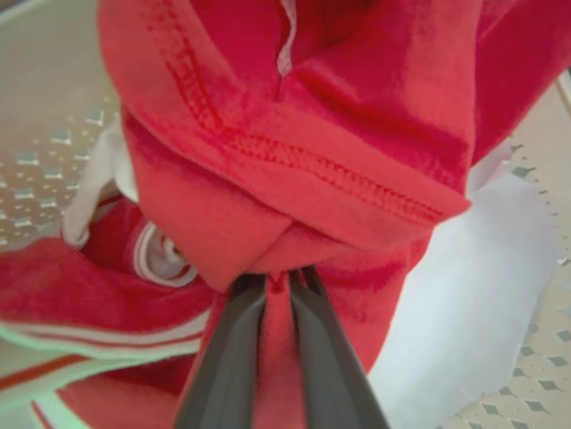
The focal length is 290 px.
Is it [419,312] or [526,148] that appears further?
[419,312]

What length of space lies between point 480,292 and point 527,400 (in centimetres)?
5.6

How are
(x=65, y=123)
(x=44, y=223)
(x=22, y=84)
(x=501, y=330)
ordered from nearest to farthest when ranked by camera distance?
1. (x=22, y=84)
2. (x=65, y=123)
3. (x=44, y=223)
4. (x=501, y=330)

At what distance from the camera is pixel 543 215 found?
0.150 m

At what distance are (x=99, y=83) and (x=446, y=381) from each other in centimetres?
22.6

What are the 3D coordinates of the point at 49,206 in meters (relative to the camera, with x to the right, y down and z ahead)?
(-0.114, -0.004, 0.133)

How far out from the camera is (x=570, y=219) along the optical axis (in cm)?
14.0

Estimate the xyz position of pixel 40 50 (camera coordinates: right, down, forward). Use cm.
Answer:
(-7.1, -4.8, 8.0)

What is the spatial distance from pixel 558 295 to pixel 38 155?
25.2cm

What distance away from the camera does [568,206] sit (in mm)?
139

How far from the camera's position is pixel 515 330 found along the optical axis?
0.160 meters

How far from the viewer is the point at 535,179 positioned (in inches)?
5.76

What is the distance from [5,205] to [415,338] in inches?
8.48

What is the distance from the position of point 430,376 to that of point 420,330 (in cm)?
2.8

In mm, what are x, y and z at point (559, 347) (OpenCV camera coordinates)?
(138, 67, 143)

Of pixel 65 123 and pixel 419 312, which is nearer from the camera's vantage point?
pixel 65 123

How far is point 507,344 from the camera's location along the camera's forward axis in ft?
0.526

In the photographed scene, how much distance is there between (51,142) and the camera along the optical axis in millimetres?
111

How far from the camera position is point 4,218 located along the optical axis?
0.119m

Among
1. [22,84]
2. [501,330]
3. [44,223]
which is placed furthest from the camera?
[501,330]

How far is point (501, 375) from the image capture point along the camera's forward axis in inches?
6.15

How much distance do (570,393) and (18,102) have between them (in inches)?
10.03

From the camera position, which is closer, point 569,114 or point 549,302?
point 569,114
